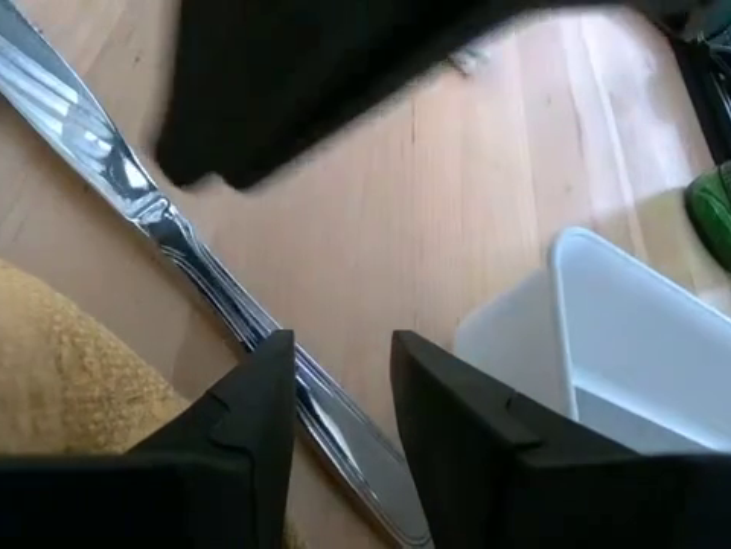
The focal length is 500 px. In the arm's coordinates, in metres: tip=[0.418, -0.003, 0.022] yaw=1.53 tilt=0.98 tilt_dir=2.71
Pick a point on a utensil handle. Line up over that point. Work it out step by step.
Utensil handle: pixel (347, 436)
Going straight down, the gripper lands at: (288, 384)
Error right in the picture ≈ 0.018 m
Error up in the picture ≈ -0.011 m
Picture right, in the arm's axes = (cos(yaw), sin(yaw)) = (cos(1.53), sin(1.53)) = (0.041, 0.999)
Picture up, in the arm's axes = (-sin(yaw), cos(yaw)) = (-0.999, 0.041)
Move = error right × picture right + error up × picture up = 0.018 × (0.041, 0.999) + (-0.011) × (-0.999, 0.041) = (0.012, 0.018) m
New position = tip + move = (0.418, -0.003) + (0.012, 0.018) = (0.430, 0.015) m
Distance to move = √(0.012² + 0.018²) = 0.022 m
Lined up already (within 0.02 m)? 0.022 ≥ 0.02, so no
